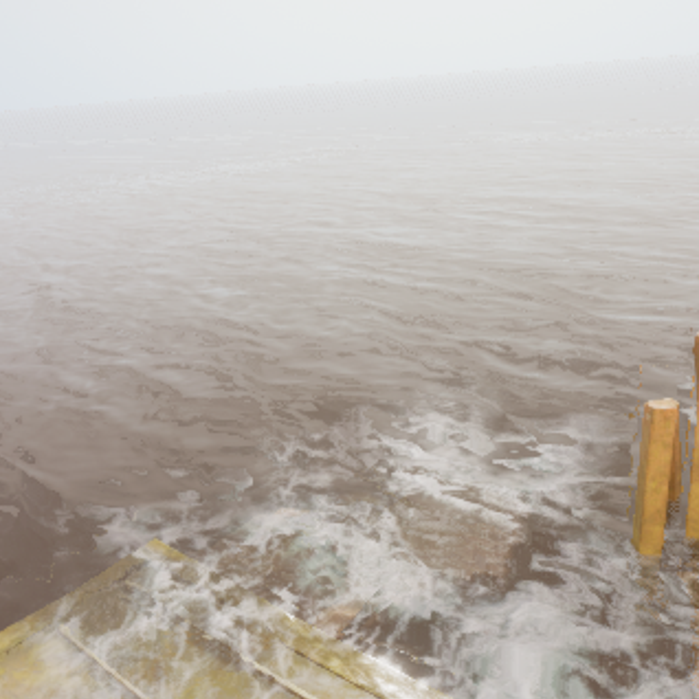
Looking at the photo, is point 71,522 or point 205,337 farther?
point 205,337

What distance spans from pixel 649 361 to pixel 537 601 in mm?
11553

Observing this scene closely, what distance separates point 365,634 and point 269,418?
30.6 ft

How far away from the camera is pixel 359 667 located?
1137 cm

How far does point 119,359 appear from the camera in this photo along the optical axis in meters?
26.0

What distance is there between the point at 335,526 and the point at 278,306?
16483mm

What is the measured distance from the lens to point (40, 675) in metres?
11.5

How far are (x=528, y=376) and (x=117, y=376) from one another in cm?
1371

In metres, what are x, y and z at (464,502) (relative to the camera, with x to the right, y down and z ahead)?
(2.45, 3.16, 15.73)

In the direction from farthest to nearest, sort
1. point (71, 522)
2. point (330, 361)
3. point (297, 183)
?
point (297, 183) → point (330, 361) → point (71, 522)

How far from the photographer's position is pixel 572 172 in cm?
5847

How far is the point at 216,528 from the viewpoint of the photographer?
16120mm

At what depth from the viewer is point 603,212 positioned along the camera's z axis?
4305 centimetres

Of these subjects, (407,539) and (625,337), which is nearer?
(407,539)

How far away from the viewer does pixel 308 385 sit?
2264 cm

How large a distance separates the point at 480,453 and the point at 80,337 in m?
17.9

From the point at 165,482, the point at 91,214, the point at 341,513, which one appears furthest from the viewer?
the point at 91,214

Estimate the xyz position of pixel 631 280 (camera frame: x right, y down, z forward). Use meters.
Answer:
(12.01, -3.09, 30.08)

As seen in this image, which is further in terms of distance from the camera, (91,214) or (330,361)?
(91,214)

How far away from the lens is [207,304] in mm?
31487

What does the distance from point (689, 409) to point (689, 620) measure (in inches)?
316

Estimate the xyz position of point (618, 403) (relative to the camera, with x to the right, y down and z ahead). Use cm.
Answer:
(744, 137, 2005)

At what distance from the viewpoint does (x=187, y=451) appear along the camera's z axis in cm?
1934
